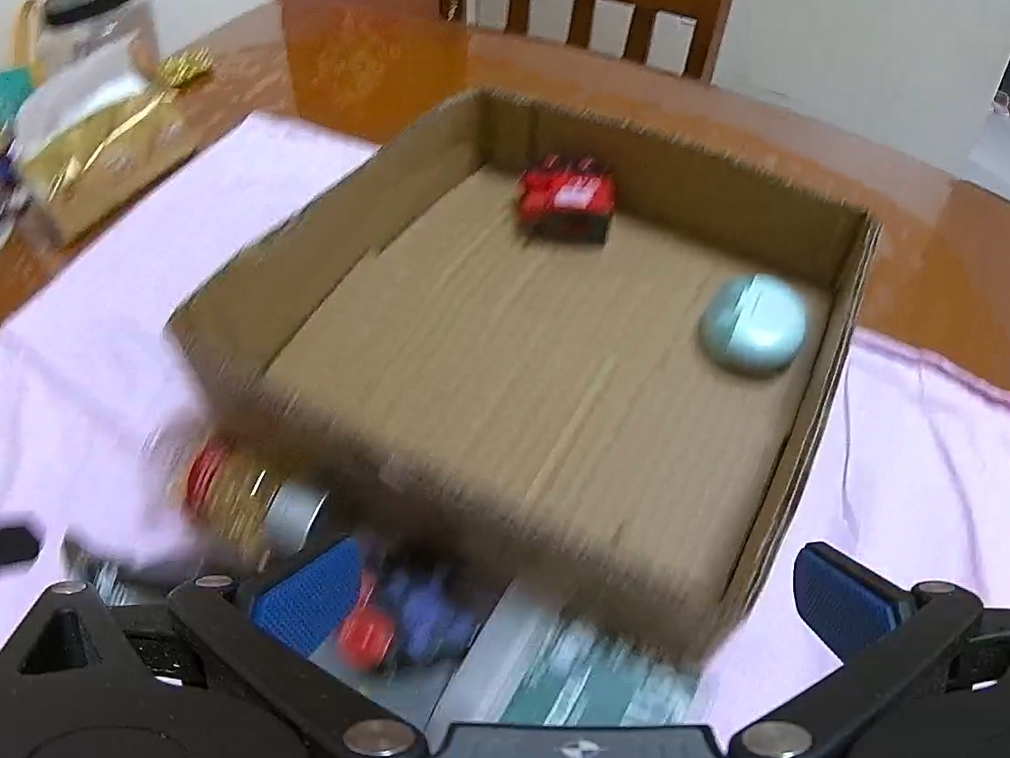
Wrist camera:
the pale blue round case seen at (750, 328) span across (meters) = 0.052
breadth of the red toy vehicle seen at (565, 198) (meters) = 0.053
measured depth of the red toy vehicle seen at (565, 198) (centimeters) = 36.1
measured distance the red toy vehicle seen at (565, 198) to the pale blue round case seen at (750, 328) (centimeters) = 12.6
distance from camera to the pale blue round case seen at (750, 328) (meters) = 0.317
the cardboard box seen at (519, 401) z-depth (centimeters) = 30.7
